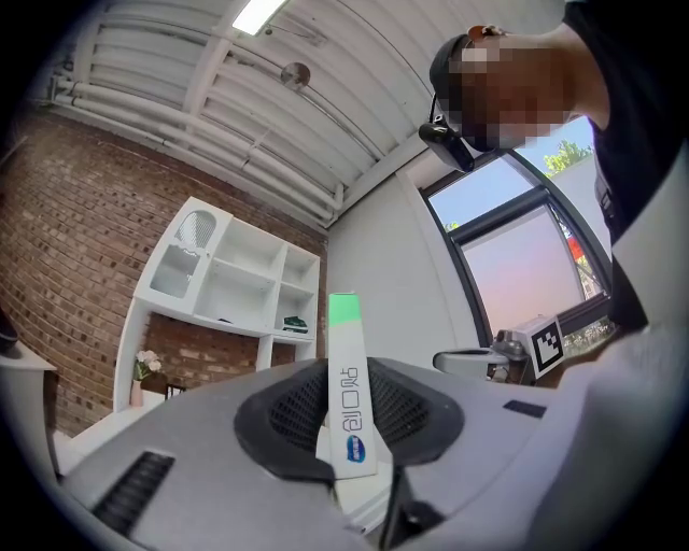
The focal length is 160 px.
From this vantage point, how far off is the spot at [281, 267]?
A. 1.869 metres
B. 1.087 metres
B

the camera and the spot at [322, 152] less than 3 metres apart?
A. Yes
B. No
A

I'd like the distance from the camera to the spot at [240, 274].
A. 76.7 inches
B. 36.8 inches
B

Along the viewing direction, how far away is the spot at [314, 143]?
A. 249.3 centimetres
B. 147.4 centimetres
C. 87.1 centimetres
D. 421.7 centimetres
B

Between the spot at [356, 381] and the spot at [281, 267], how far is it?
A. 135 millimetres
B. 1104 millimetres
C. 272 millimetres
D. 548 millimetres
B

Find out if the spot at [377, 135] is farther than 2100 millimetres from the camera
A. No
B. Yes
A

